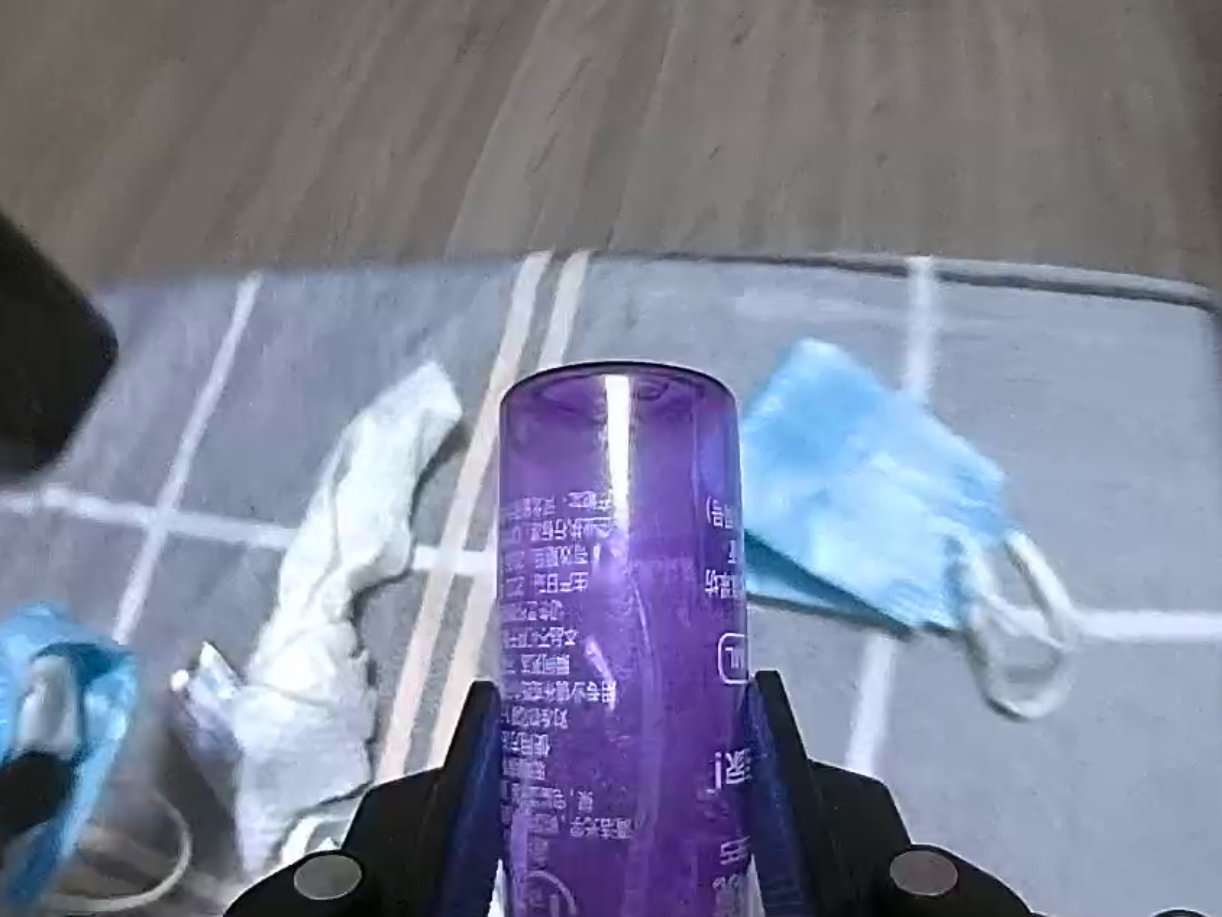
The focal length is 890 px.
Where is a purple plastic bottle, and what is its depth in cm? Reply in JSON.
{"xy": [624, 620], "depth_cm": 9.9}
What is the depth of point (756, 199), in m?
0.586
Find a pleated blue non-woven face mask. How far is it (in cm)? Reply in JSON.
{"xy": [873, 509], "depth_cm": 22.7}
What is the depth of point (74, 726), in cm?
16.1
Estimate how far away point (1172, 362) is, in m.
0.247
